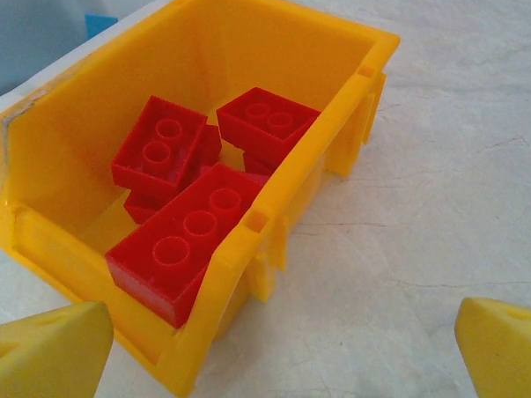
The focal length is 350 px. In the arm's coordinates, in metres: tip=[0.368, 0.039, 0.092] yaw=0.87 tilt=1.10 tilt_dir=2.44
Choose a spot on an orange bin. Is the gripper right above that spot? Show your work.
Orange bin: at (352, 81)
Where the gripper would land: (283, 368)
Gap right in the image ≈ 0.031 m
Gap up in the image ≈ 0.100 m
Image right, in the arm's axes = (cos(yaw), sin(yaw)) = (cos(0.87), sin(0.87)) = (0.645, 0.764)
Image up, in the arm's axes = (-sin(yaw), cos(yaw)) = (-0.764, 0.645)
Move = gap right × image right + gap up × image up = 0.031 × (0.645, 0.764) + 0.100 × (-0.764, 0.645) = (-0.056, 0.088) m
Target = tip + move = (0.368, 0.039) + (-0.056, 0.088) = (0.312, 0.127) m
Length of the move = √((-0.056)² + 0.088²) = 0.104 m
Lined up (within 0.02 m)? 0.104 ≥ 0.02, so no
